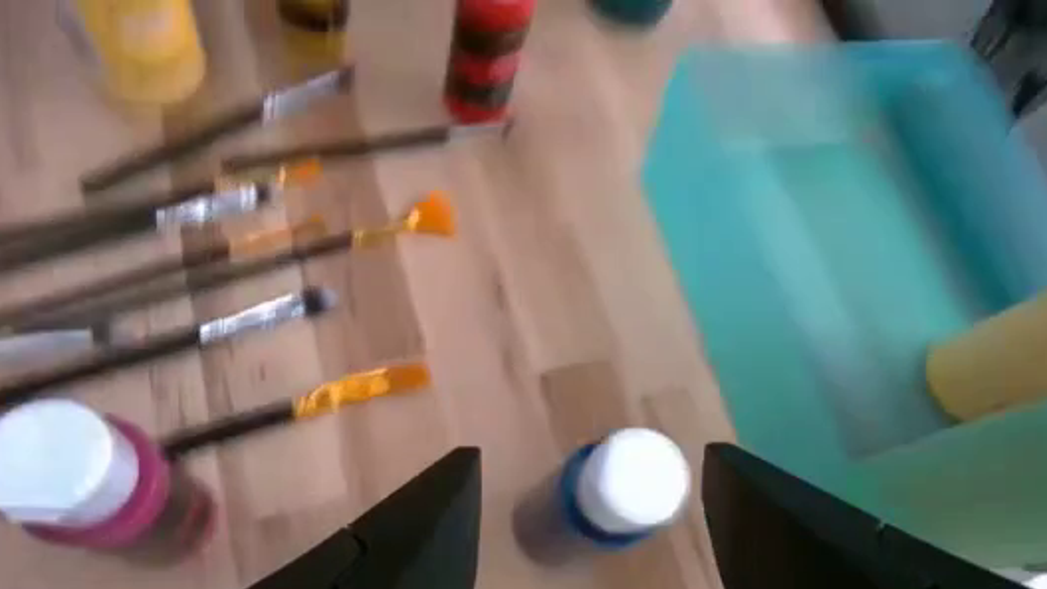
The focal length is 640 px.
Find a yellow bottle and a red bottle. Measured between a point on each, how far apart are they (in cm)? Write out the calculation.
Yellow bottle: pixel (135, 36), depth ≈ 25.3 cm
Red bottle: pixel (496, 48), depth ≈ 28.3 cm
Gap across the image ≈ 14.2 cm
Depth gap = 28.3 - 25.3 = 3.0 cm
Distance = √(gap across the image² + depth gap²) = √(14.2² + 3.0²) = 14.5 cm
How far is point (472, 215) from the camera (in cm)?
31.0
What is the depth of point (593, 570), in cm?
26.1
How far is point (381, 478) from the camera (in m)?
0.25
